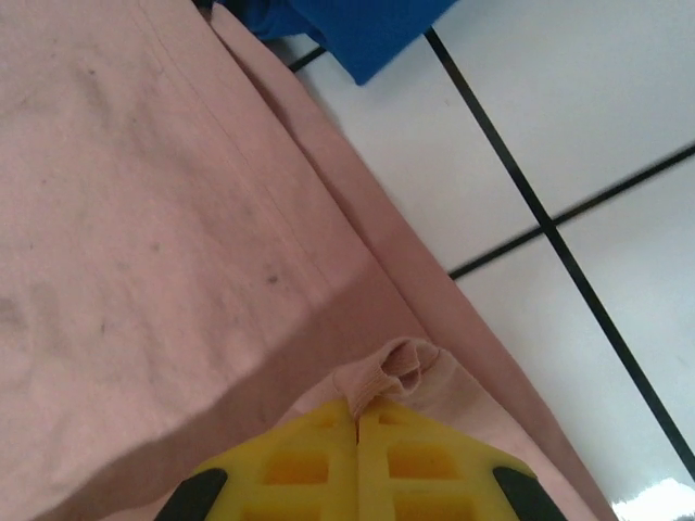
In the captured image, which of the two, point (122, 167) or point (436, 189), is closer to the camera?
point (436, 189)

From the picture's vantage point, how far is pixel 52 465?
182mm

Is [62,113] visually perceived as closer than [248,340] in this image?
No

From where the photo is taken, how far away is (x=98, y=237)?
0.602 feet

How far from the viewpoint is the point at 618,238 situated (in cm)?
13.8

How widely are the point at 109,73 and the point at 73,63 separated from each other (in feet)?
0.068

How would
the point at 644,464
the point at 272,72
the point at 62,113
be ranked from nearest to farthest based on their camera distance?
1. the point at 644,464
2. the point at 272,72
3. the point at 62,113

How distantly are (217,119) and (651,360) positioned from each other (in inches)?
6.96

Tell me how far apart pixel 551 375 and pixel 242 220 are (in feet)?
0.406

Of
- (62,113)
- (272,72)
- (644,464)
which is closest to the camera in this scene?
(644,464)

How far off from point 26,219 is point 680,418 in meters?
0.266

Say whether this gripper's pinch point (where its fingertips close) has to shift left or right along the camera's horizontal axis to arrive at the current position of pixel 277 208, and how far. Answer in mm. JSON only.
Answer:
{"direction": "left", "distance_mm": 29}

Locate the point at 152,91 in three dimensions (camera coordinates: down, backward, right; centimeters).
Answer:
(-7.4, -18.1, -8.3)

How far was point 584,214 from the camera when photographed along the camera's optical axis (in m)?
0.140

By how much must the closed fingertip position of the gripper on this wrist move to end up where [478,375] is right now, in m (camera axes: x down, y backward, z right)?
(0.003, -0.051, 0.042)

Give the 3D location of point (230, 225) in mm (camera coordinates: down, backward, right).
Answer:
(-16, -169, -46)

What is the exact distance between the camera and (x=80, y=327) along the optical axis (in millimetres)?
183

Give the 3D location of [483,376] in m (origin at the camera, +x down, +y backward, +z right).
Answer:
(0.037, -0.143, 0.046)

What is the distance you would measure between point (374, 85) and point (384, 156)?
28 mm

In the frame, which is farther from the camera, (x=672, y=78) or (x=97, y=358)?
(x=97, y=358)

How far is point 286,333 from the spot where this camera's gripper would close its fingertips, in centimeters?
7.4

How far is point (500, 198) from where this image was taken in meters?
0.147

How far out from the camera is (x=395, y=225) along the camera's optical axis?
15.4 centimetres

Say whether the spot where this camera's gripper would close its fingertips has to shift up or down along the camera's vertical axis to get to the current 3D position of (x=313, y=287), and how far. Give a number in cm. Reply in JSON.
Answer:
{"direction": "up", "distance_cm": 2.6}

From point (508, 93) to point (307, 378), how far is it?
4.87 inches

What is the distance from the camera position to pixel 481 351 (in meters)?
0.145

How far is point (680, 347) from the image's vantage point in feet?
0.434
